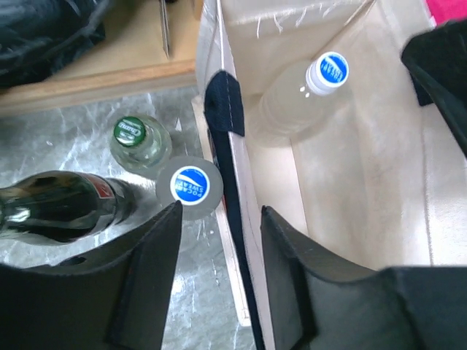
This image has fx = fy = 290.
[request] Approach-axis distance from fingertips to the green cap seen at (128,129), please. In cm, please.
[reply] 10.4 centimetres
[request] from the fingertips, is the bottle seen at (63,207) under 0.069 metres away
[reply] nope
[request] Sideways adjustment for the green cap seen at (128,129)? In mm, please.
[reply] left by 84 millimetres
